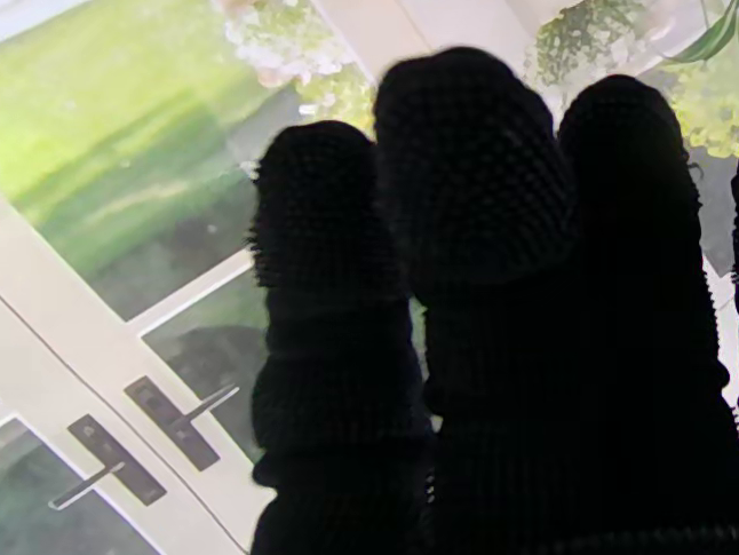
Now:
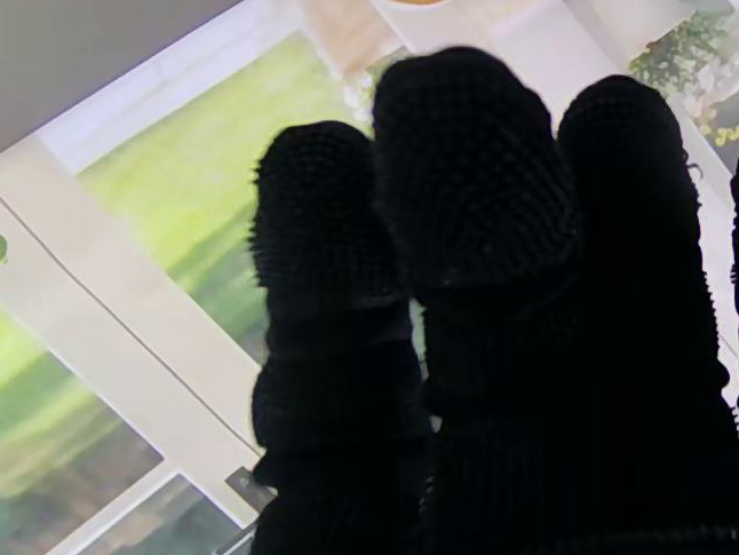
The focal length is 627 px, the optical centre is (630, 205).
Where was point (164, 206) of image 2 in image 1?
[12, 131]
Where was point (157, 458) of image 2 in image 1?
out of view
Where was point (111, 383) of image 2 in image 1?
out of view
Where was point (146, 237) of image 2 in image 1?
out of view
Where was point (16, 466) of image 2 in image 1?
out of view
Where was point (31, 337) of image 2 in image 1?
out of view
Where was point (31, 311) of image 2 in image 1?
out of view
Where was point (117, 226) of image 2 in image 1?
out of view
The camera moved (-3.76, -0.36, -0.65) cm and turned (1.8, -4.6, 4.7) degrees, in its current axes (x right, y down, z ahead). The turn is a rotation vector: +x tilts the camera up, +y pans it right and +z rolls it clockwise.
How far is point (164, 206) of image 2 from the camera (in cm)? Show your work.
Same point in image 1: (12, 131)
Lens distortion: too large to triangulate
Depth ≈ 41.0 cm
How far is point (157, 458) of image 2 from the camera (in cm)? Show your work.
Same point in image 1: out of view, so can't triangulate
Depth ≈ 42.0 cm
